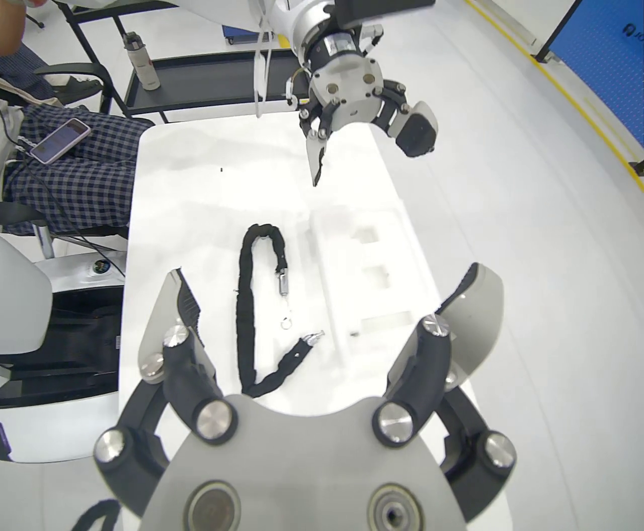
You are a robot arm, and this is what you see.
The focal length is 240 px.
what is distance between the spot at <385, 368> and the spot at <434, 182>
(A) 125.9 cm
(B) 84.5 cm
(A) 125.9 cm
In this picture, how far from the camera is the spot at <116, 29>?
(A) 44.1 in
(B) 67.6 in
(B) 67.6 in
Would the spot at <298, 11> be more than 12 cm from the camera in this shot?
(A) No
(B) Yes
(B) Yes
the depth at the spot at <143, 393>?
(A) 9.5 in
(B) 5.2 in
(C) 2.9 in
(C) 2.9 in
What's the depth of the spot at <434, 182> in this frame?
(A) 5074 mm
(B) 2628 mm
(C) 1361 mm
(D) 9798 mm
(C) 1361 mm
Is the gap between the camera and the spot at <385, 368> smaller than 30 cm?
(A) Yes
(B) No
(B) No
